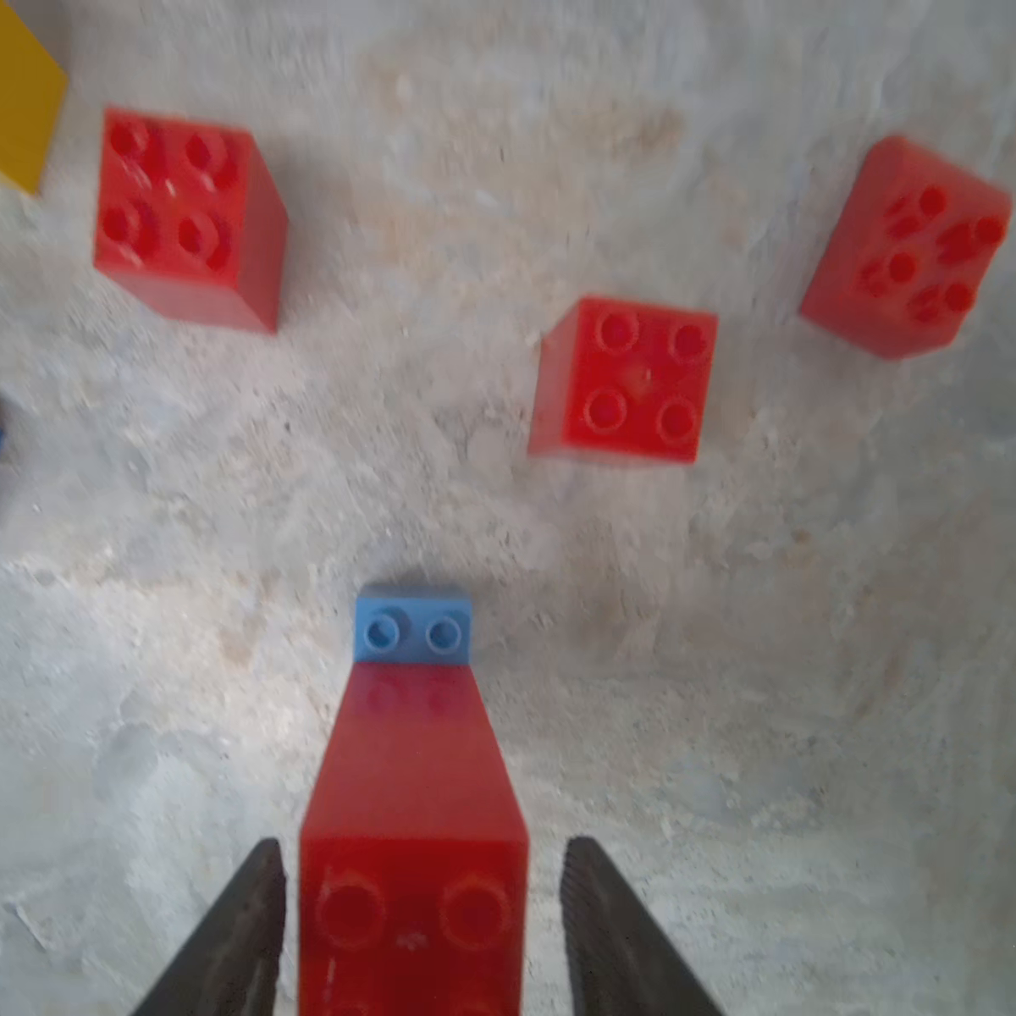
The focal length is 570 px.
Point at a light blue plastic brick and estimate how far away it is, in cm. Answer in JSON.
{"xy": [413, 626], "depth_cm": 15.1}
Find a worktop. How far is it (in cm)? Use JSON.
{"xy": [869, 704], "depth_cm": 17.7}
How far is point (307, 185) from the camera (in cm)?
16.0
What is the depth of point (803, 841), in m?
0.180
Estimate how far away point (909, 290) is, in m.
0.150
